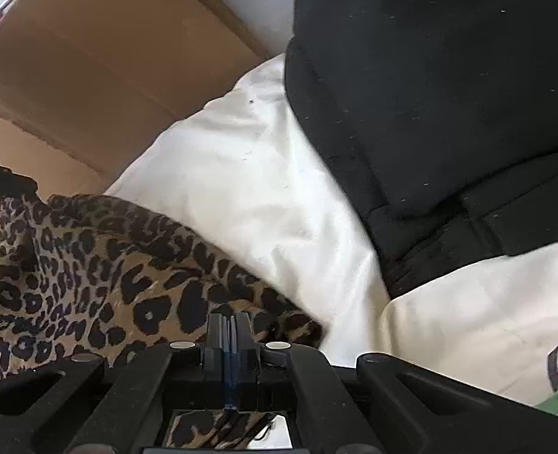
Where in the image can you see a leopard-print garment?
(125,279)

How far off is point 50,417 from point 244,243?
21.4 centimetres

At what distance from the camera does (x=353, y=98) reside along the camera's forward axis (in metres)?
0.238

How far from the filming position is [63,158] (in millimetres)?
459

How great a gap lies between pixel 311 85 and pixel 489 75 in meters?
0.133

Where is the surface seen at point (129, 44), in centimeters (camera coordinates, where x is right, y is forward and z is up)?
(-13.0, 36.3, 16.3)

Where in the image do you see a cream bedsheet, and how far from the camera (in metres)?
(265, 182), 0.292 metres

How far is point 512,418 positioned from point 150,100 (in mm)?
421

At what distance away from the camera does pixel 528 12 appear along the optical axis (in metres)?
0.177

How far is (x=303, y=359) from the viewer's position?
9.4 centimetres

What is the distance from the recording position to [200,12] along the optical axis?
353mm

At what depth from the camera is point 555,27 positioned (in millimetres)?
165

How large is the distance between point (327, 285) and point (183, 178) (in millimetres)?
184

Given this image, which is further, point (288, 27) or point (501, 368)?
point (288, 27)

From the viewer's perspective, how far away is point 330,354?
19.0 centimetres

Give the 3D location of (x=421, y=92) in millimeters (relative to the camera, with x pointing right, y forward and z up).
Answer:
(68, 198, 62)

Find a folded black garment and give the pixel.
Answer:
[509, 47]

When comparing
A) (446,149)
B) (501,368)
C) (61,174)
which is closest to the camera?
(501,368)

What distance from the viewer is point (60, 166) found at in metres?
0.467

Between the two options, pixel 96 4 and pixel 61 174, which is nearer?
pixel 96 4
